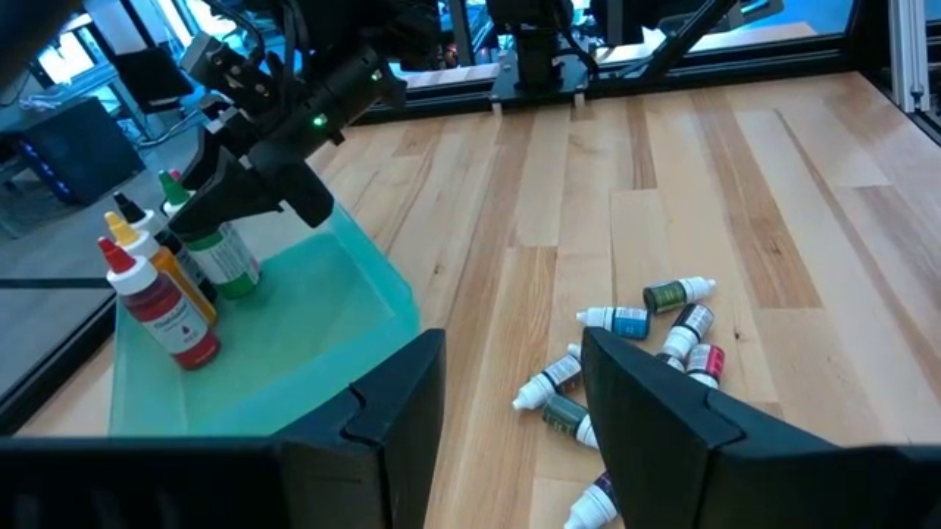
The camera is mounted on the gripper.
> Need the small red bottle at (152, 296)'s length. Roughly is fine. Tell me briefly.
Maybe 12cm.
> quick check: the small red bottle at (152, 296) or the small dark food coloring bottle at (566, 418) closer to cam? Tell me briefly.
The small dark food coloring bottle is nearer the lens.
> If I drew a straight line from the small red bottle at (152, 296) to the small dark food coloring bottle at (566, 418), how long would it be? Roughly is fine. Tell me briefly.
About 30cm, straight-line.
